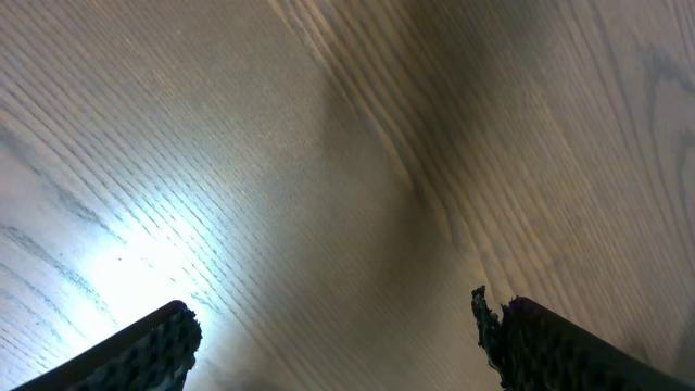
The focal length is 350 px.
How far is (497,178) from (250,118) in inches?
8.34

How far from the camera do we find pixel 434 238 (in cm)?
30.5

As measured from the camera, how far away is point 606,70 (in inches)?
12.23

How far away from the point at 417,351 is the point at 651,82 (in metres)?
0.33

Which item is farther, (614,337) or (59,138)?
(614,337)

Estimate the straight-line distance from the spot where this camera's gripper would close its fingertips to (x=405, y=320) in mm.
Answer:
237

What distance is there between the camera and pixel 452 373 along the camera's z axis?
1.103ft

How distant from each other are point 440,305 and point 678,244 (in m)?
0.27

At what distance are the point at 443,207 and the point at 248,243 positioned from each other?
0.16 m

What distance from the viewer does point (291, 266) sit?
28.2cm

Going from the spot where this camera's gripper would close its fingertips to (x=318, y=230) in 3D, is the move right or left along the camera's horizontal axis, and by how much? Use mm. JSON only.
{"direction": "left", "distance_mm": 24}

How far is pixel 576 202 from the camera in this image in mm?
330

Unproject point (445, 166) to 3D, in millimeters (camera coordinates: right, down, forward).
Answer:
(80, -24, 294)

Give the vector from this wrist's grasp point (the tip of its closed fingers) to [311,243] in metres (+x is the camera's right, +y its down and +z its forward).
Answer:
(-0.030, 0.004, 0.187)

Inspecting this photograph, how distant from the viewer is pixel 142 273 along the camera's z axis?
0.849 ft

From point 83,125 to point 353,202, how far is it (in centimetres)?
19.5

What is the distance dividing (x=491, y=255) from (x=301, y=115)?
0.21m

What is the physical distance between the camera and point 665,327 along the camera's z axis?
387 millimetres

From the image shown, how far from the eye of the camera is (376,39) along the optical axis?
26.3 cm

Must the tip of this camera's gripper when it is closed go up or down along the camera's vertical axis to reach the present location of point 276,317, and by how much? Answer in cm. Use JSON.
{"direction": "down", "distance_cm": 6.6}

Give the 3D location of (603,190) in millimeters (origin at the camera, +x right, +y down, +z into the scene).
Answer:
(242, -5, 334)

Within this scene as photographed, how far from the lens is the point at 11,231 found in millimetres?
237

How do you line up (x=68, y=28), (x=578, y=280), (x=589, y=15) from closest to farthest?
(x=68, y=28) < (x=589, y=15) < (x=578, y=280)

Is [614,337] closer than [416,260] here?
No

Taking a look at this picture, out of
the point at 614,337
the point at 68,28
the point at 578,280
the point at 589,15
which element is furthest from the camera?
the point at 614,337

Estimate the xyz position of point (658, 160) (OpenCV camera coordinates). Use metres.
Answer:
(0.302, -0.035, 0.342)
